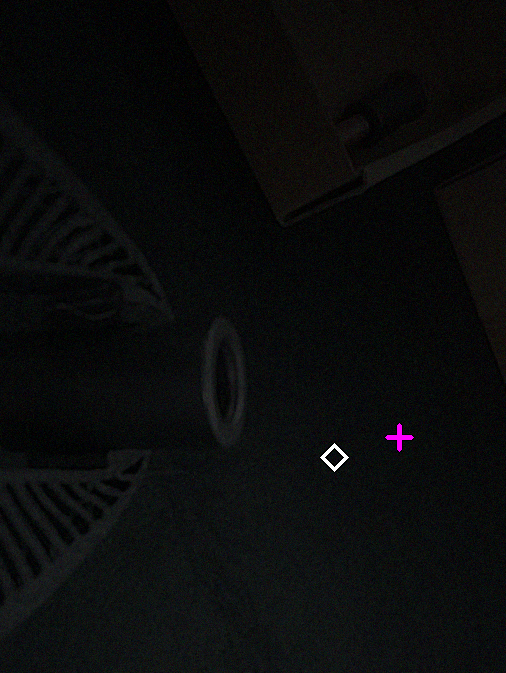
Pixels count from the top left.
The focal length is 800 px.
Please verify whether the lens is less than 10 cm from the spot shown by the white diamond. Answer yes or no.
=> no
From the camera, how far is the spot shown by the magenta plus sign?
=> Roughly 31.8 cm.
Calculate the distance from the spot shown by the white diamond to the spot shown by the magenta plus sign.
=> They're about 4.0 cm apart.
